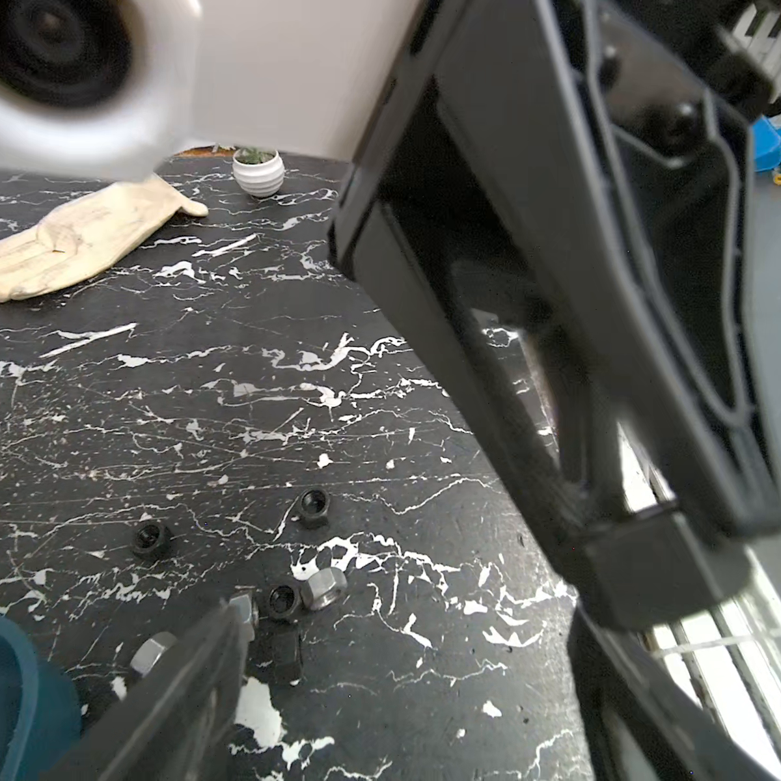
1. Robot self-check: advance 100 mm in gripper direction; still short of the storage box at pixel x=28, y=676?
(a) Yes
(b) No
(b)
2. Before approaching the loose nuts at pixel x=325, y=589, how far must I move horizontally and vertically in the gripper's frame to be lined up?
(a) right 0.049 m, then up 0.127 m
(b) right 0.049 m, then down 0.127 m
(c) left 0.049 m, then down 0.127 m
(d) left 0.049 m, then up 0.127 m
(c)
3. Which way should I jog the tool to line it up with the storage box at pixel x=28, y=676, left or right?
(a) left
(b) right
(a)
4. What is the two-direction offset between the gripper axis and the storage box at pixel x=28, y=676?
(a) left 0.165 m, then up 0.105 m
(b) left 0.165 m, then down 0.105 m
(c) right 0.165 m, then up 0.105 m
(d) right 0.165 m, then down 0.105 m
(b)
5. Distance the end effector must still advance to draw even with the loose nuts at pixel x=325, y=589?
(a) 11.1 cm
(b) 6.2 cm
(a)
